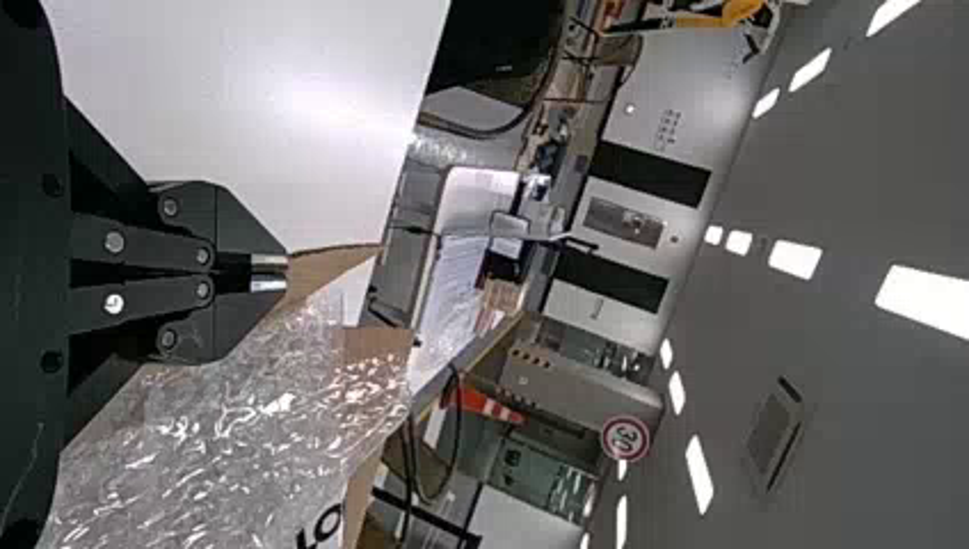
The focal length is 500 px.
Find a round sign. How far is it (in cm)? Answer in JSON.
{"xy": [625, 431], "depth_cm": 467.6}
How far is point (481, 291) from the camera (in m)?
1.469
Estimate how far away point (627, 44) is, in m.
3.899
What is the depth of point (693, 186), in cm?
940.2
